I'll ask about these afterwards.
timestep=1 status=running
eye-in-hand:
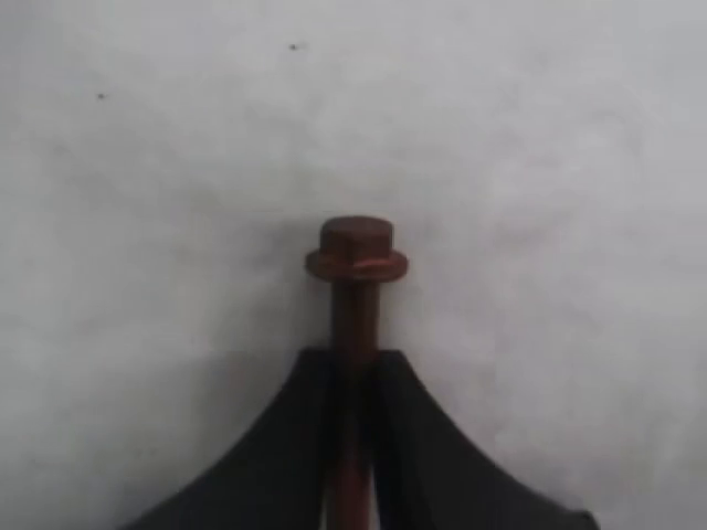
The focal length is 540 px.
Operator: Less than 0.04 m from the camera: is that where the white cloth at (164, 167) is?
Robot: No
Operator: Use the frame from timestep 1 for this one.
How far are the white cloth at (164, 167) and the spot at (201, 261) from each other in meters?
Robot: About 0.020 m
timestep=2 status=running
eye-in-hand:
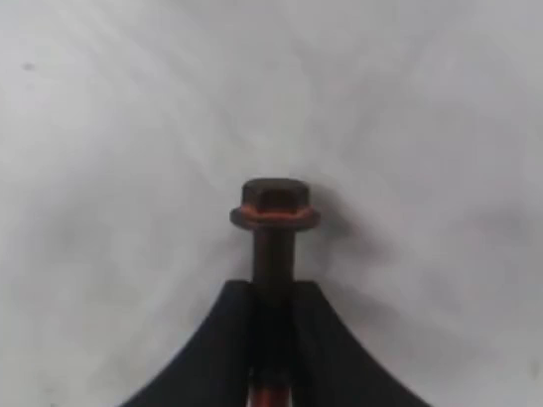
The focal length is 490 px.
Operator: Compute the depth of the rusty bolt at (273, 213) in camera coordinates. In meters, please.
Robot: About 0.108 m
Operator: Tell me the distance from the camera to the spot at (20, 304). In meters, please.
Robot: About 0.131 m
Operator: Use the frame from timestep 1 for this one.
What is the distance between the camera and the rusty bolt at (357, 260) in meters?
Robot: About 0.101 m
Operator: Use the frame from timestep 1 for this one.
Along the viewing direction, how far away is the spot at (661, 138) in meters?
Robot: About 0.124 m
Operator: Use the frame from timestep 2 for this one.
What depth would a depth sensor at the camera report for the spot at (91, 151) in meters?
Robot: About 0.126 m
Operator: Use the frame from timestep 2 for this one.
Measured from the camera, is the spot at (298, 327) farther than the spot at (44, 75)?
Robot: No
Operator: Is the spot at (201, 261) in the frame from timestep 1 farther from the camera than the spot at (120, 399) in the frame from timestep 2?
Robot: No
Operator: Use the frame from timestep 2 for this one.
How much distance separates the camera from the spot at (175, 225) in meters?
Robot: About 0.128 m
